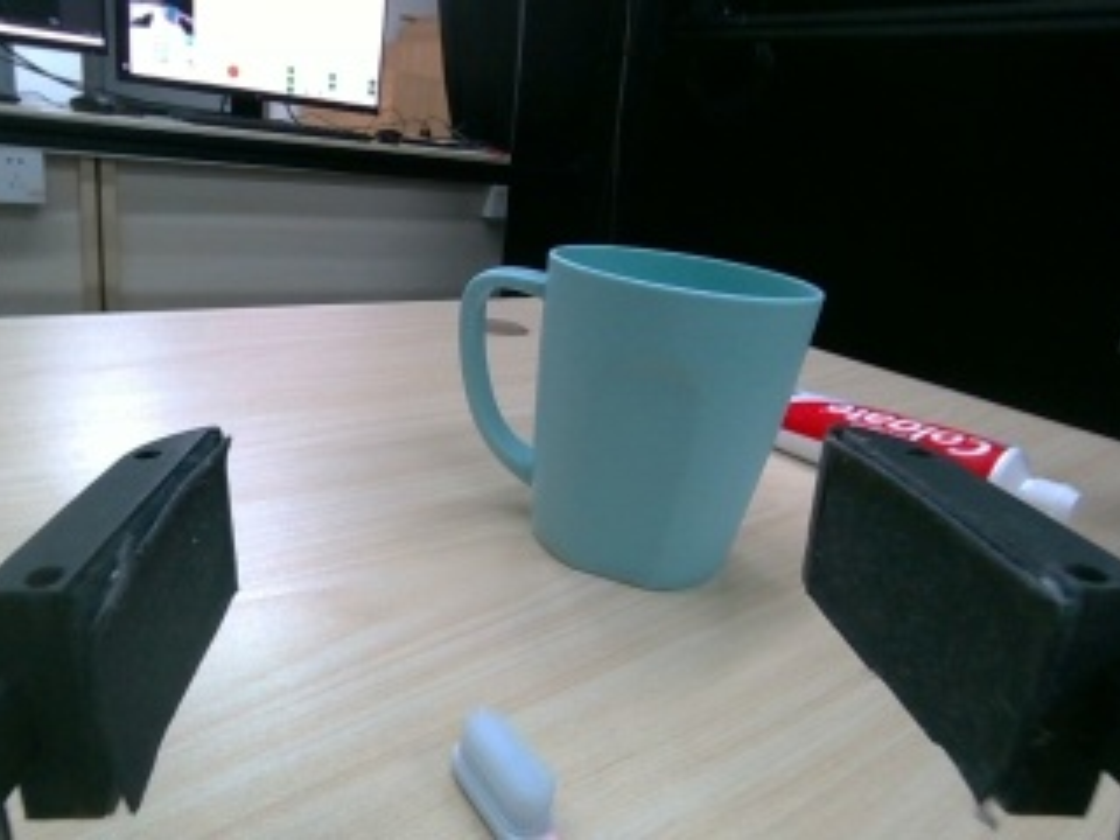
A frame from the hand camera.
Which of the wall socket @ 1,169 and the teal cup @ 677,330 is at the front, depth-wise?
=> teal cup
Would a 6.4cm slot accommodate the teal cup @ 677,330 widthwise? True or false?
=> False
